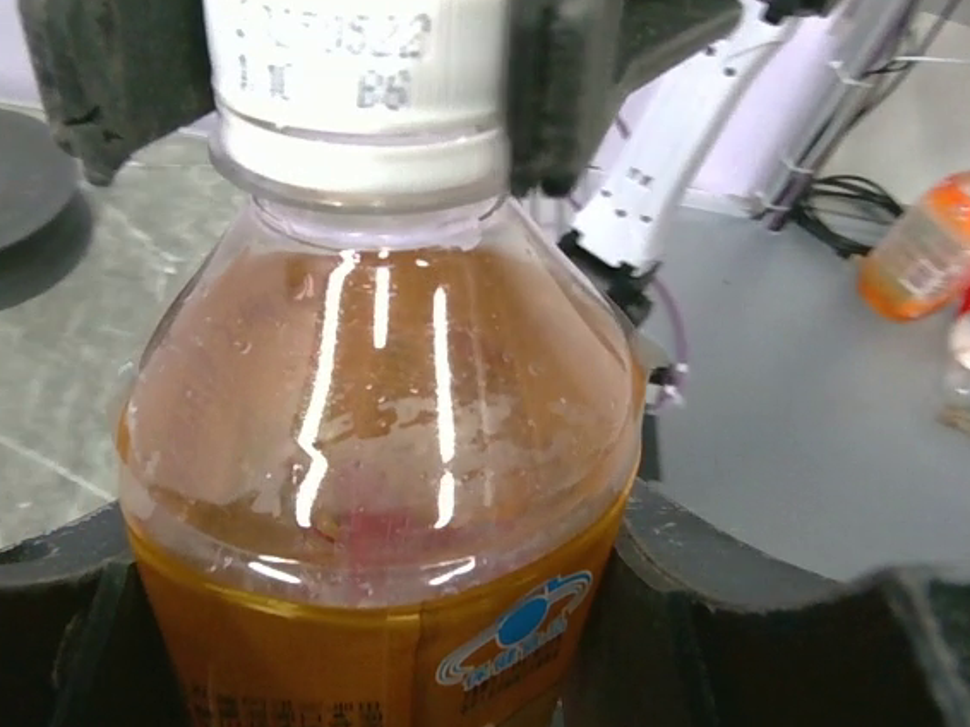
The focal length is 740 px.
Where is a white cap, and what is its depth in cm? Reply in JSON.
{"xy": [355, 6], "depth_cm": 5.2}
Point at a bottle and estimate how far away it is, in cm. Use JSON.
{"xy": [965, 220], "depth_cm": 69.4}
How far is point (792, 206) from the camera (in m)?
0.859
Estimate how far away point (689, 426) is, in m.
0.653
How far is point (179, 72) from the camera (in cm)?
6.5
